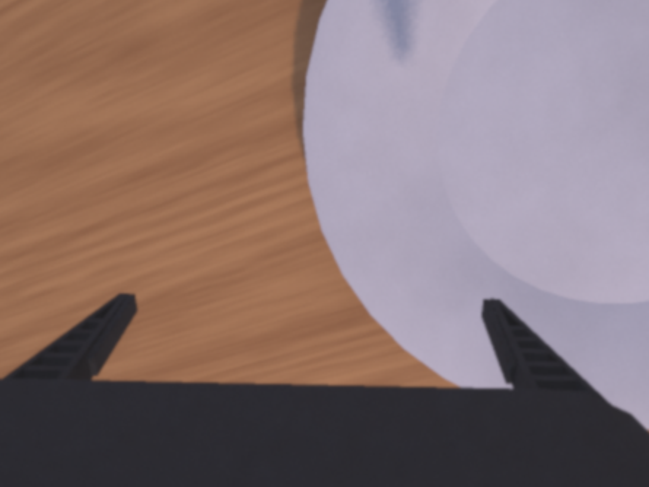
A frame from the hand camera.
Q1. What depth does the camera see point (x=279, y=54) at in mm? No need to be exact. Tell me briefly.
A1. Approximately 205 mm.

Q2. Tell me how far into the scene the plate at (x=521, y=161) sits, measured from the camera. Measure in mm. No need to be exact. Tell me briefly.
A2. 195 mm or so.

Q3. How far into the scene is point (x=588, y=101), counting from the camera in mm? No need to be exact. Tell me briefly.
A3. About 185 mm from the camera.

Q4. From where this photo was taken, how far away is point (x=458, y=13) in mm? No need to be exact. Tell me briefly.
A4. Approximately 182 mm.

Q5. How far does point (x=525, y=83) lie from the point of view of this shot in mm? No need to be exact. Tell me briefly.
A5. 187 mm from the camera.

Q6. Depth to point (x=543, y=139), please. Measure in mm. No need to be exact. Tell me briefly.
A6. About 191 mm from the camera.

Q7. Measure how far the plate at (x=521, y=161) and point (x=588, y=101) are from each other. Measure in mm. No need to be exact. Tell me briefly.
A7. roughly 27 mm

